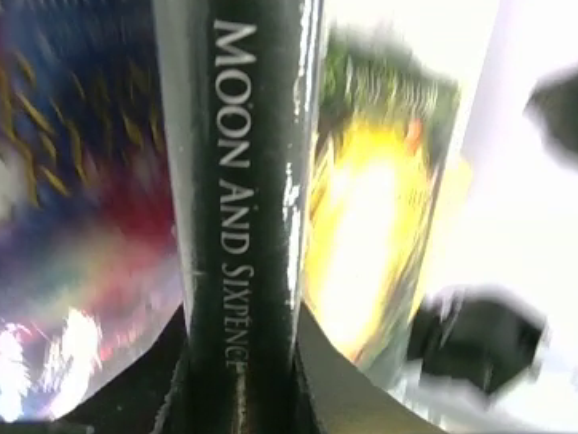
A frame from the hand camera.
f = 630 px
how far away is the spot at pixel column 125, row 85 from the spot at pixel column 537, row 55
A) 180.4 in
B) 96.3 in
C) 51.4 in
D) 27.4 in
D) 27.4 in
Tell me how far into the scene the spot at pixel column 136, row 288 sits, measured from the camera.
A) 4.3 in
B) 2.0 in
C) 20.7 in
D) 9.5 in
D) 9.5 in
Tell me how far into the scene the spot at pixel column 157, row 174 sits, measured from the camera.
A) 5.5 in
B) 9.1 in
B) 9.1 in
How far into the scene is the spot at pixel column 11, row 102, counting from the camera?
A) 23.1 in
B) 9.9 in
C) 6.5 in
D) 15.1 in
C) 6.5 in
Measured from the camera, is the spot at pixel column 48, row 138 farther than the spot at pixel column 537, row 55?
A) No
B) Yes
A) No
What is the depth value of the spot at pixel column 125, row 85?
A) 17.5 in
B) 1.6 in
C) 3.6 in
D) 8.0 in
D) 8.0 in
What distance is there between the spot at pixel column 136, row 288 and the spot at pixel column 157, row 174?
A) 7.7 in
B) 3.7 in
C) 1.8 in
C) 1.8 in
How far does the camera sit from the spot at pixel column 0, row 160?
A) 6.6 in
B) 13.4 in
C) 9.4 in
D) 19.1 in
A) 6.6 in
